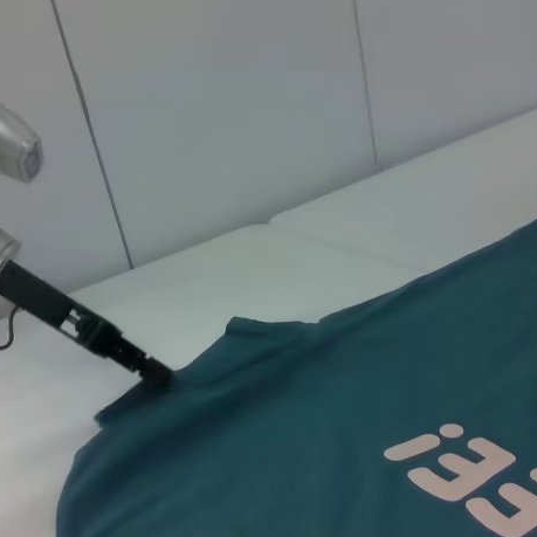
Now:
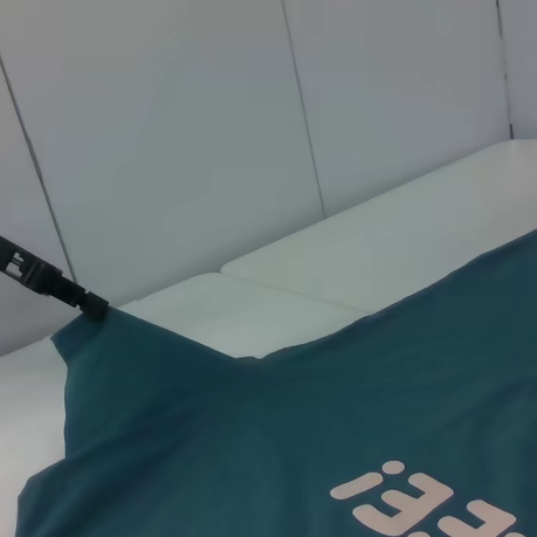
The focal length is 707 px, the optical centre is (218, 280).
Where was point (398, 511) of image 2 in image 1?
[456, 476]
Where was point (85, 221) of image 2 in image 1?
[134, 171]
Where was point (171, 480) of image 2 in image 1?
[220, 433]
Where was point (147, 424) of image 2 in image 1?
[196, 376]
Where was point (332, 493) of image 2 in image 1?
[387, 453]
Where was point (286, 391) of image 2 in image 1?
[337, 349]
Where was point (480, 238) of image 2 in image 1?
out of view
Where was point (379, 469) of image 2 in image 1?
[436, 431]
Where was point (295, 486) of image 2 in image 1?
[347, 445]
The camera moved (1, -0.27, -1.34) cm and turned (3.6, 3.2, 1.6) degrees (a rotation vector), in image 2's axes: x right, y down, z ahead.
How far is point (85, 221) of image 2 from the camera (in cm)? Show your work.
In image 1: (134, 171)
Lens distortion: small
Without the rotation = (134, 171) rotated by (-3.6, -3.2, -1.6) degrees = (92, 218)
Shift in x = 92 - 85 = 7 px, too small to triangulate
Depth ≈ 90.1 cm
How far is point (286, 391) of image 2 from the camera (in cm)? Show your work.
In image 1: (337, 349)
Lens distortion: small
Without the rotation = (337, 349) rotated by (-3.6, -3.2, -1.6) degrees = (300, 391)
Shift in x = 300 - 286 = 14 px
Pixels from centre = 300 - 218 = 82 px
Depth = (focal length × move right - pixels from centre × move ahead) / shift = (707 × 1 - 82 × (-1.34)) / 14 = (707 - (-109.88)) / 14 = 816.88 / 14 = 58.3 cm
